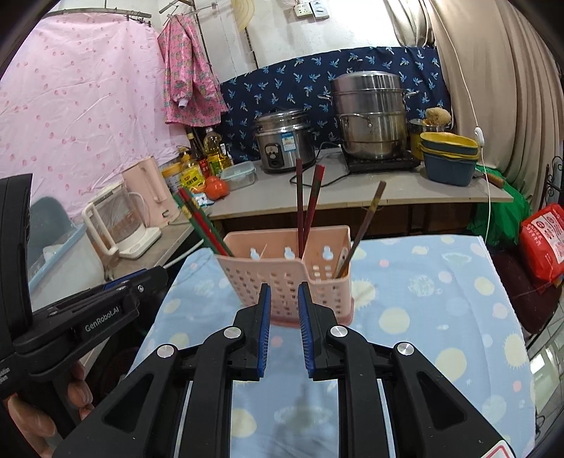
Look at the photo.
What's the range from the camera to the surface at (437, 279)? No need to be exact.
33 cm

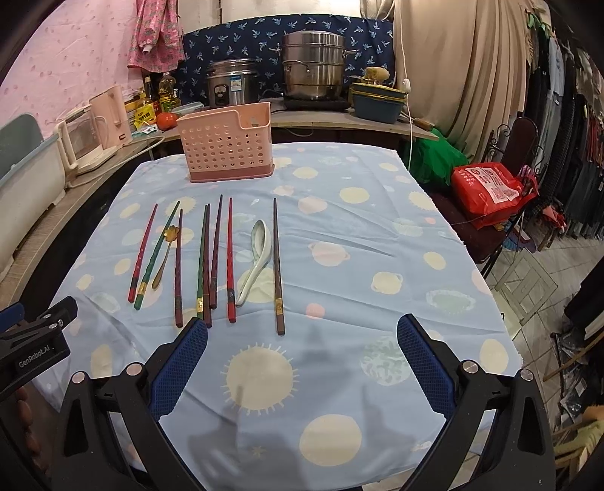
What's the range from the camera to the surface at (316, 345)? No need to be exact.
21 cm

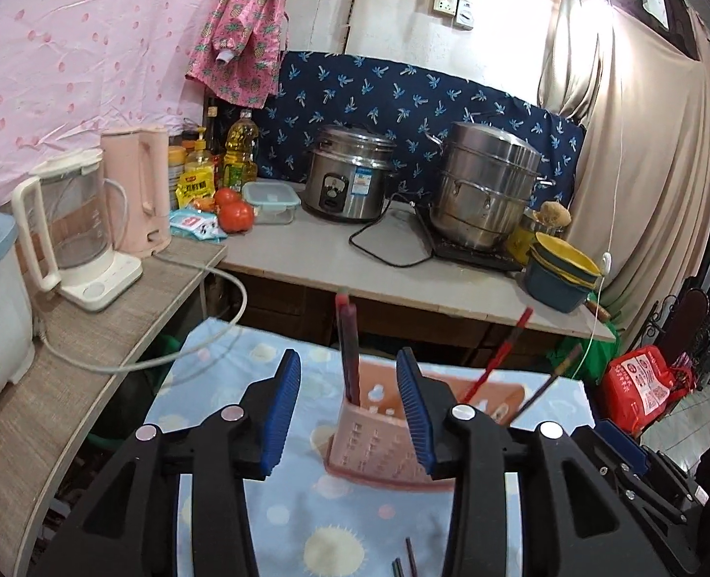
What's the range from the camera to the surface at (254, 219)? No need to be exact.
72 cm

